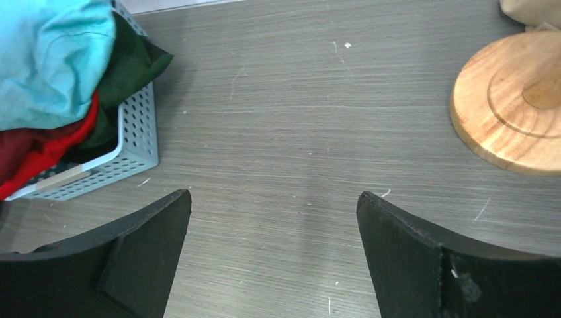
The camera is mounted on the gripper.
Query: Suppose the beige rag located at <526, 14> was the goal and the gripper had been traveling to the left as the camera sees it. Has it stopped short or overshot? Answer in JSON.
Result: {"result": "overshot"}
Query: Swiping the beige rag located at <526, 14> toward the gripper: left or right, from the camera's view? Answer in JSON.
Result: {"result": "left"}
